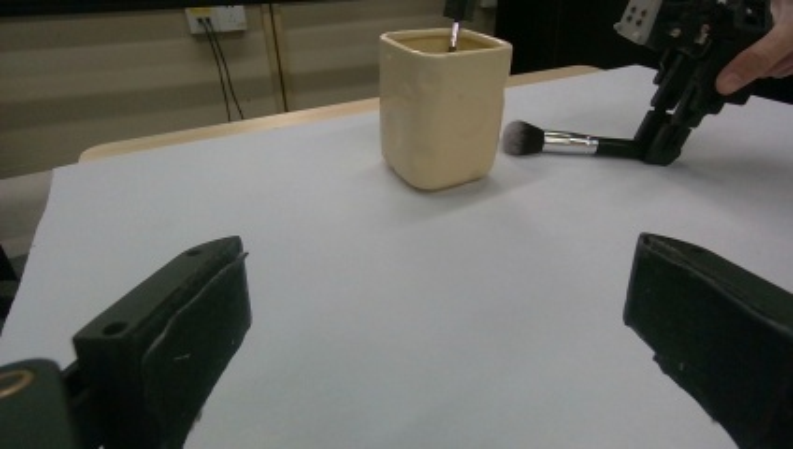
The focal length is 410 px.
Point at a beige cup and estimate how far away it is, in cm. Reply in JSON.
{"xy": [442, 86], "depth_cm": 27.7}
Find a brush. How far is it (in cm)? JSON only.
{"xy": [526, 141], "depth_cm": 38.3}
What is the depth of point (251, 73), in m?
1.404
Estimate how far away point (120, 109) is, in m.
1.250
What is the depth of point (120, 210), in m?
0.312
